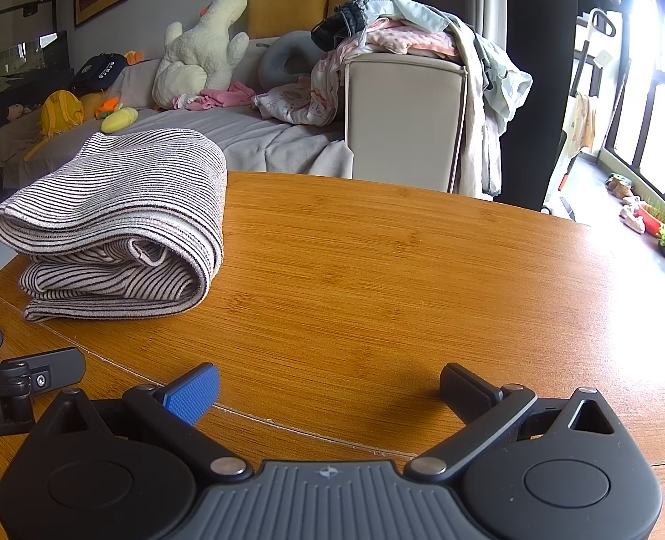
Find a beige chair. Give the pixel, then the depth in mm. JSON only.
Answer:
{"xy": [406, 119], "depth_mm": 619}

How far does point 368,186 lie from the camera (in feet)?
1.08

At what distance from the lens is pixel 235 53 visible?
1.10m

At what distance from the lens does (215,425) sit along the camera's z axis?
13.2cm

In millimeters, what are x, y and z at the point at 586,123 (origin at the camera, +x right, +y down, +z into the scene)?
(1091, -648, 1054)

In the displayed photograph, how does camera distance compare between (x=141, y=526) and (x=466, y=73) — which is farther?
(x=466, y=73)

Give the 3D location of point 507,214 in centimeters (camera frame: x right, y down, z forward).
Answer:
(16.8, -5.5, 29.3)

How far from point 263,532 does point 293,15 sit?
5.236 ft

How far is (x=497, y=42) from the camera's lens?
76.0 cm

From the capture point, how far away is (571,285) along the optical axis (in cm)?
21.0

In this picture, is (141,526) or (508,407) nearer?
(141,526)

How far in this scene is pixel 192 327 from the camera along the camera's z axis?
17.9 cm

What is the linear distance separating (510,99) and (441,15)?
323 millimetres

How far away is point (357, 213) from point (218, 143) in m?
0.67

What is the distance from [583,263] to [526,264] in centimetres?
6.8

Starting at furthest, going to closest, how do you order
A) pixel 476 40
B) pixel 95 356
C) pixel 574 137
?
1. pixel 574 137
2. pixel 476 40
3. pixel 95 356

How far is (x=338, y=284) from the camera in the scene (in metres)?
0.21

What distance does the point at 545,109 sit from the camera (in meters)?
0.88
